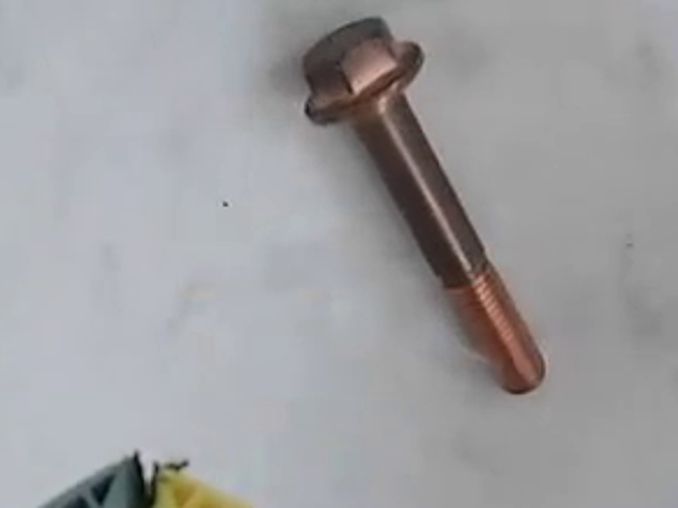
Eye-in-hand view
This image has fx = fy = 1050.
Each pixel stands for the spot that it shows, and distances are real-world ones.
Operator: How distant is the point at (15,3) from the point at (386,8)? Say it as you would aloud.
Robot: sixty-three millimetres
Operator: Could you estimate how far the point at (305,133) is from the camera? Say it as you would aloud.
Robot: one hundred eighty-nine millimetres
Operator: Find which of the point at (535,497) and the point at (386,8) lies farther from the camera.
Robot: the point at (535,497)
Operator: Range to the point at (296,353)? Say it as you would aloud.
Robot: one hundred ninety-nine millimetres
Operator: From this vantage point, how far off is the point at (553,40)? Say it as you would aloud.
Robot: one hundred ninety-one millimetres
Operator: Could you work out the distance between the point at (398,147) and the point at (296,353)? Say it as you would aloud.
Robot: forty-five millimetres
